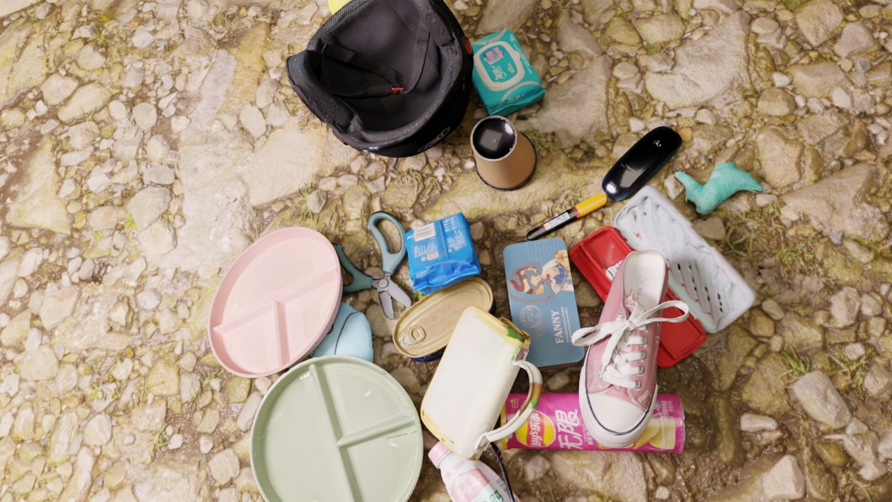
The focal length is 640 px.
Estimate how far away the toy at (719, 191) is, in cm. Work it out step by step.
Opposite edges: (686, 200), (750, 174)
Actual span parallel to the image plane ≈ 9.4 cm
Apparent span = √((750 − 686)² + (200 − 174)²) = 69 px
Distance from the camera = focal length × actual span ÷ apparent span = 640 × 9.4 ÷ 69 = 87.2 cm
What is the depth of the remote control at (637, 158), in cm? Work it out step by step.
Opposite edges: (673, 129), (607, 195)
Actual span parallel to the image plane ≈ 13.1 cm
Apparent span = √((673 − 607)² + (195 − 129)²) = 93 px
Distance from the camera = focal length × actual span ÷ apparent span = 640 × 13.1 ÷ 93 = 90.2 cm
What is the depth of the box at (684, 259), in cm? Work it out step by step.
Opposite edges: (621, 208), (725, 328)
Actual span parallel to the image plane ≈ 20.4 cm
Apparent span = √((725 − 621)² + (328 − 208)²) = 159 px
Distance from the camera = focal length × actual span ÷ apparent span = 640 × 20.4 ÷ 159 = 82.1 cm
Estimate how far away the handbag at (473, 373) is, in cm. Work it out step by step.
Opposite edges: (511, 322), (453, 452)
Actual span parallel to the image plane ≈ 16.9 cm
Apparent span = √((511 − 453)² + (452 − 322)²) = 142 px
Distance from the camera = focal length × actual span ÷ apparent span = 640 × 16.9 ÷ 142 = 76.2 cm
